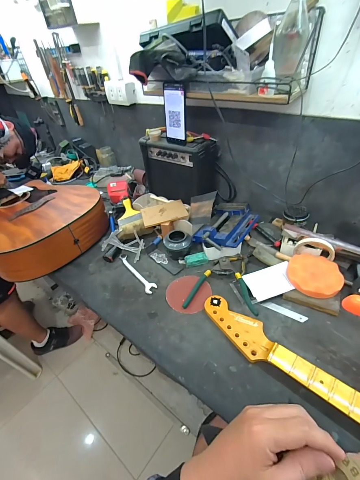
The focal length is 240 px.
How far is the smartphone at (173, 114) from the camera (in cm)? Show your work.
Opposite edges: (173, 83), (175, 143)
Real size across the line of sight: about 17.4 cm
Apparent size = sqrt((175 - 173)^2 + (143 - 83)^2) = 60 px
Distance from the camera = focal length * real size / apparent size = 240 * 17.4 / 60 = 69.6 cm
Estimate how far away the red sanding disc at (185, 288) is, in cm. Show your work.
Opposite edges: (165, 294), (212, 294)
Real size across the line of sight: about 12.2 cm
Apparent size = 212 - 165 = 47 px
Distance from the camera = focal length * real size / apparent size = 240 * 12.2 / 47 = 62.3 cm
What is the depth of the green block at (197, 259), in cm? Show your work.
Opposite edges: (185, 263), (207, 257)
Real size across the line of sight: about 6.9 cm
Apparent size = sqrt((207 - 185)^2 + (263 - 257)^2) = 23 px
Distance from the camera = focal length * real size / apparent size = 240 * 6.9 / 23 = 72.0 cm
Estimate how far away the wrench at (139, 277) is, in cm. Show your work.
Opposite edges: (120, 255), (155, 289)
Real size across the line of sight: about 14.2 cm
Apparent size = sqrt((155 - 120)^2 + (289 - 255)^2) = 49 px
Distance from the camera = focal length * real size / apparent size = 240 * 14.2 / 49 = 69.6 cm
